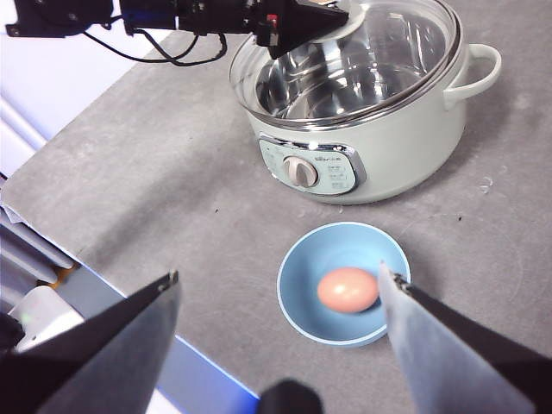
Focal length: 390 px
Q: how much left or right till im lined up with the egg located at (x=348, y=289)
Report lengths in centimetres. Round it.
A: About 6 cm right, I think.
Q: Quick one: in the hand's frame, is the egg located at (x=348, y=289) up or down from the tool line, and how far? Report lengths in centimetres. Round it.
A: Shift 13 cm down.
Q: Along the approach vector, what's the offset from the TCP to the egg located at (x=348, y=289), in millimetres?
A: Still 185 mm.
